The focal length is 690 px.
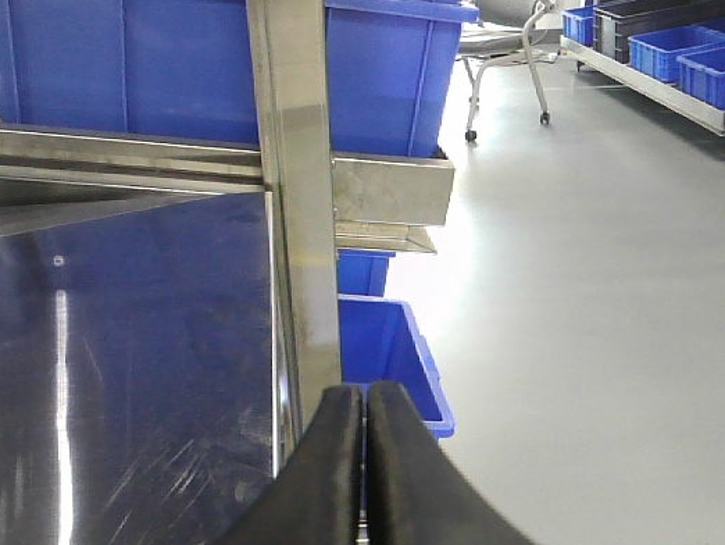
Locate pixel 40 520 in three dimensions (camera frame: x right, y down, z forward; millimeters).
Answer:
(-139, 108, 302)

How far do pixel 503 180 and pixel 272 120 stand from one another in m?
2.342

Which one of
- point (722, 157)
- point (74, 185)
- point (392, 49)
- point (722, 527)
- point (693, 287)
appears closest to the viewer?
point (74, 185)

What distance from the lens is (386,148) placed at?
2.437ft

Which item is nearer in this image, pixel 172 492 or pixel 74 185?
pixel 172 492

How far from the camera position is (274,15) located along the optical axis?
56.8cm

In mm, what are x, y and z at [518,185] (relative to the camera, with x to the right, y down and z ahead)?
(631, -352, 2779)

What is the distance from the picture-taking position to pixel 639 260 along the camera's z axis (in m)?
2.194

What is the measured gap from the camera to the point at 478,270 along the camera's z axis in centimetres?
215.8

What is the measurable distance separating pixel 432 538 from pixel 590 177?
294.3cm

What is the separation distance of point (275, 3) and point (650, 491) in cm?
119.5

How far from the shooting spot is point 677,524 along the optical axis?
1277mm

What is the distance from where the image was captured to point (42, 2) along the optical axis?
636mm

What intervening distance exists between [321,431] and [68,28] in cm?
66.6

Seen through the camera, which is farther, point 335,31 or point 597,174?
point 597,174

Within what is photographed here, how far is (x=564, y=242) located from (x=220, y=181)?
1.846 m

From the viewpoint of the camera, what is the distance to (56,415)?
1.189ft

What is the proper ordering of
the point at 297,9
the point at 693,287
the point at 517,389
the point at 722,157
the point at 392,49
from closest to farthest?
1. the point at 297,9
2. the point at 392,49
3. the point at 517,389
4. the point at 693,287
5. the point at 722,157

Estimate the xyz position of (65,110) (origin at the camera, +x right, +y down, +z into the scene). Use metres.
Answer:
(-0.296, -0.162, 0.687)

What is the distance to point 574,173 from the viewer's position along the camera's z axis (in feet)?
9.465

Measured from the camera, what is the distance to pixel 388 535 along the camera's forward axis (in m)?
0.079

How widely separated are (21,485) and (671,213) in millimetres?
2538

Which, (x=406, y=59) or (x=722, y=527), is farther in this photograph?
(x=722, y=527)
